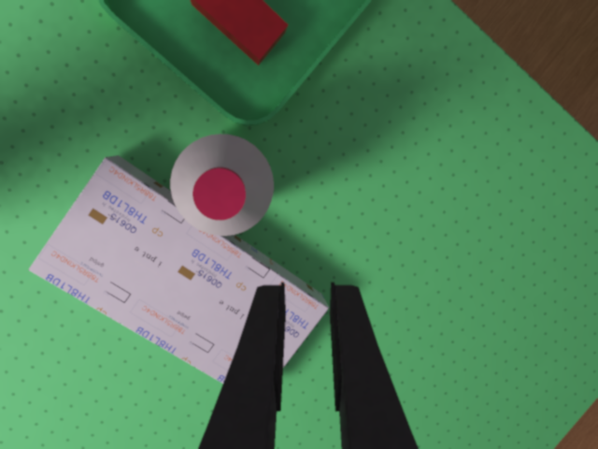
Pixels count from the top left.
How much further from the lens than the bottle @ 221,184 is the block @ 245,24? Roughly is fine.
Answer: 10 centimeters
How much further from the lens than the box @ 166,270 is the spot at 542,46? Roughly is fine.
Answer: 78 centimeters
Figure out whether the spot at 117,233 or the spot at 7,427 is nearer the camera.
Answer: the spot at 117,233
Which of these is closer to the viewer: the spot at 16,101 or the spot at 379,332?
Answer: the spot at 16,101
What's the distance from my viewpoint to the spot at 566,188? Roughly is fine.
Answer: 44 centimeters
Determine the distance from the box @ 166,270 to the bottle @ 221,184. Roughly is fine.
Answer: 15 centimeters
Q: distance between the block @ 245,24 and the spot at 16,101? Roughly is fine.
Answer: 20 centimeters
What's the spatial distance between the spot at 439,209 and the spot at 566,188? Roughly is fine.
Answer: 14 centimeters
